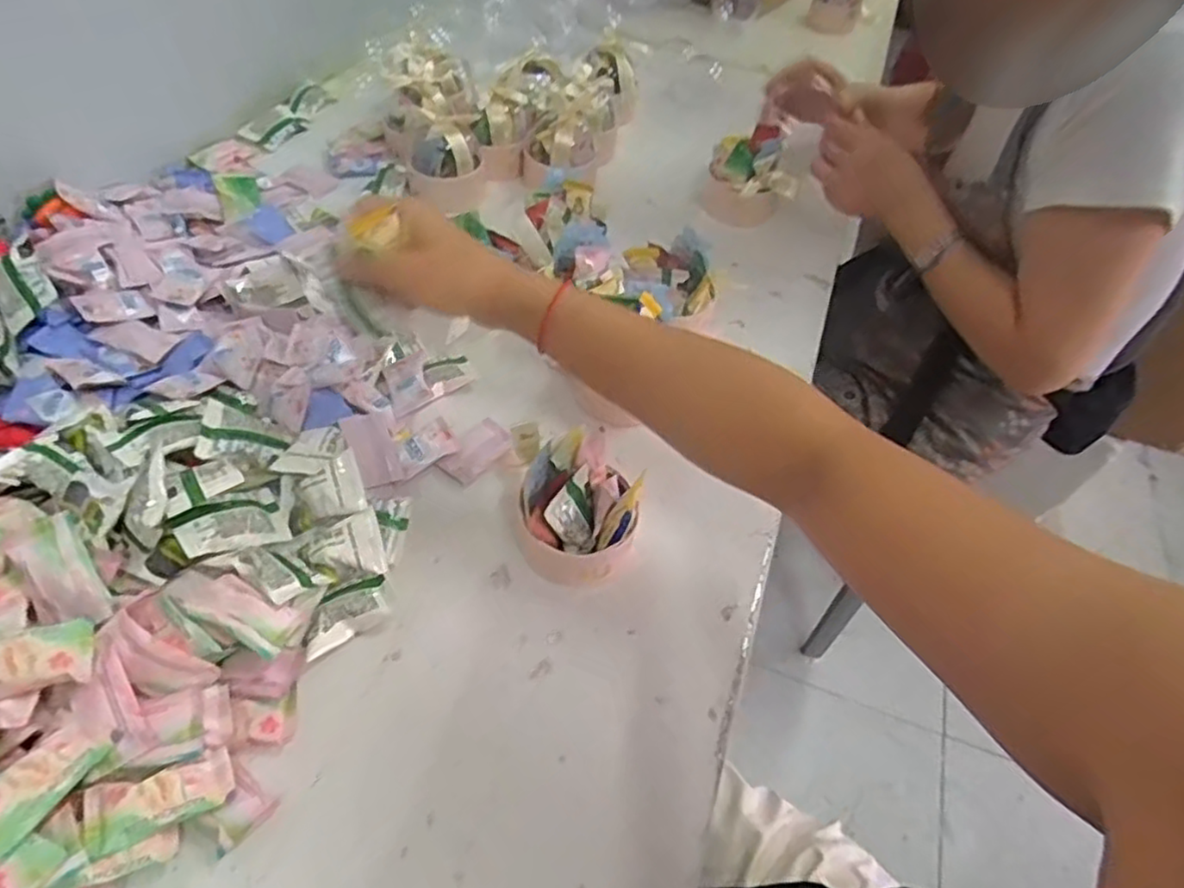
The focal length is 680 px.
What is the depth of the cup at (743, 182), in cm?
76.5
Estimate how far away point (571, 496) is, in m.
0.434
